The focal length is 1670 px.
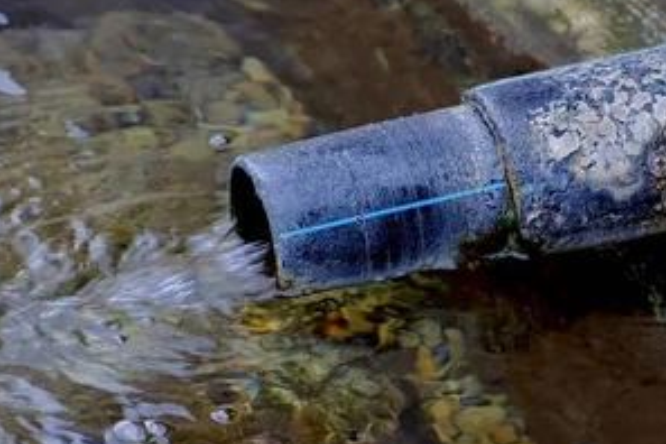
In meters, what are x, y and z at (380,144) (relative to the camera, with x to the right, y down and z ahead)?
(0.09, -0.15, 3.14)

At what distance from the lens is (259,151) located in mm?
3429

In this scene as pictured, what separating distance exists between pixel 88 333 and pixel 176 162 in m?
0.65

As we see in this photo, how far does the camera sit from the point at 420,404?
3.01m

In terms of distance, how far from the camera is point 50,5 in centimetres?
435

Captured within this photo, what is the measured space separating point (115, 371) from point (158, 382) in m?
0.09

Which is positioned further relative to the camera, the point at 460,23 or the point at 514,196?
the point at 460,23

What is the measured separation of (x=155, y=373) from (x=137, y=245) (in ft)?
1.36

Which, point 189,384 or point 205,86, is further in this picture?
point 205,86

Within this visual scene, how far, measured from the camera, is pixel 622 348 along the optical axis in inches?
123

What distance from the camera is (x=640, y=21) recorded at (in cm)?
394

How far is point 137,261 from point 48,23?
1132 mm

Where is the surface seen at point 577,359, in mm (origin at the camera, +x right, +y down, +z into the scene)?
(457, 258, 3108)

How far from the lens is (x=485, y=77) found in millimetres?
3988

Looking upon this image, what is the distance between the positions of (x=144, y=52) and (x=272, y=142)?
1.80 feet

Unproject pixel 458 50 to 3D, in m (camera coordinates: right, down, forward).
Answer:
(0.31, -0.42, 4.11)

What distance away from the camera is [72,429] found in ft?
9.58

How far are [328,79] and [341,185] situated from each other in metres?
0.98

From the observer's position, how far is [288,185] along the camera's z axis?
121 inches

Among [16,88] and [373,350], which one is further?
[16,88]

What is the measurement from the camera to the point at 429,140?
3.14 m
